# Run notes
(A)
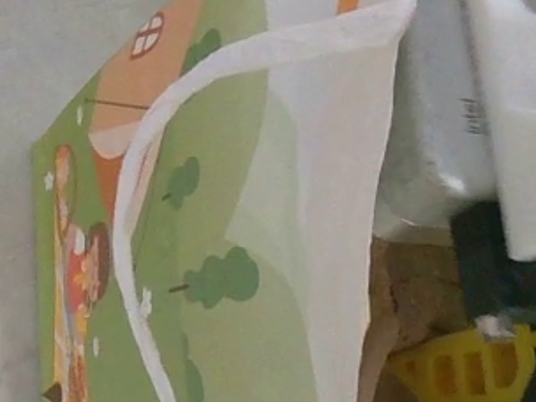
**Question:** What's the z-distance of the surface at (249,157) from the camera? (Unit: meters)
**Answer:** 0.132 m

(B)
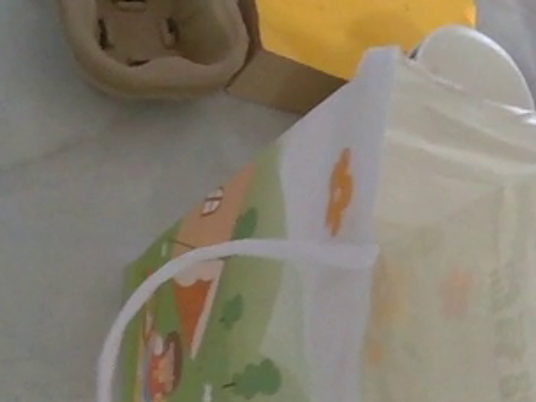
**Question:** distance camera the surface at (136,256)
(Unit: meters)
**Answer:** 0.417 m

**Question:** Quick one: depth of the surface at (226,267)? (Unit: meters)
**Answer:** 0.274 m

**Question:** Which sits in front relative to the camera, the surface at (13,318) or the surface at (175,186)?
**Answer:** the surface at (13,318)

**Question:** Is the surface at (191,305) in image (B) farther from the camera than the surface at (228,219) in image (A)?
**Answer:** yes

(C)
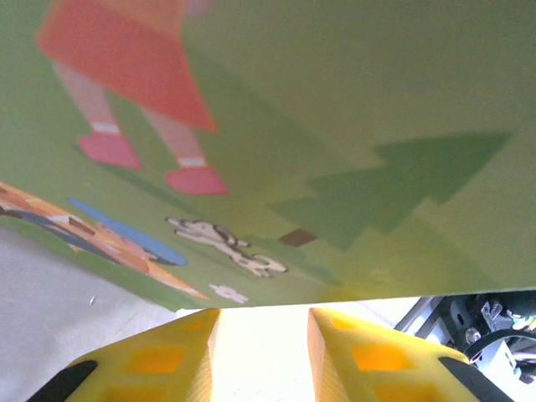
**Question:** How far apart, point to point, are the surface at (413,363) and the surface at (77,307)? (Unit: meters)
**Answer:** 0.150 m

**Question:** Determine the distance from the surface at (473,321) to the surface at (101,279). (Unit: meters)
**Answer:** 0.320 m

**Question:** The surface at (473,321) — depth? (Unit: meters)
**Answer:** 0.304 m

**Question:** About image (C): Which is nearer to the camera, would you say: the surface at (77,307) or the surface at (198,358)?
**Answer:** the surface at (198,358)

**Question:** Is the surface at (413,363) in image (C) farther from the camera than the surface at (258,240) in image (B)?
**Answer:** no

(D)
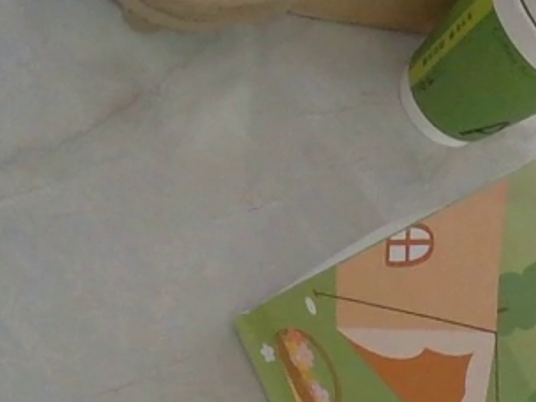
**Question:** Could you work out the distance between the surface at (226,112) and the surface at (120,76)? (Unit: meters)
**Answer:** 0.053 m

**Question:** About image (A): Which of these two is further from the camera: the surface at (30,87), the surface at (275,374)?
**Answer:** the surface at (30,87)

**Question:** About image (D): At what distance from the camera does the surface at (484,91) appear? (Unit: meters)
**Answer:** 0.347 m

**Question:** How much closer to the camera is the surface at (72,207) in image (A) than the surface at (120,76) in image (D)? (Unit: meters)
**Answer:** 0.082 m

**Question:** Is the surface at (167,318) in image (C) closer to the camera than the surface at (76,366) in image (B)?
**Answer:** yes

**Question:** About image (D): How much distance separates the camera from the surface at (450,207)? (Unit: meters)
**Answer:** 0.184 m

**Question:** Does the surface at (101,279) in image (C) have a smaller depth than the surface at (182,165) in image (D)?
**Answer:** yes

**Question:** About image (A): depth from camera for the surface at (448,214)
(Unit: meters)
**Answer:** 0.099 m

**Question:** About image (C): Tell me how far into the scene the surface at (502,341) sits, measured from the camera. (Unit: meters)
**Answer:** 0.316 m

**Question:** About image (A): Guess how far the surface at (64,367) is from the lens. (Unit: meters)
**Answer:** 0.266 m

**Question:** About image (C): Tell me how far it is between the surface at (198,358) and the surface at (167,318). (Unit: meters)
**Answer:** 0.119 m

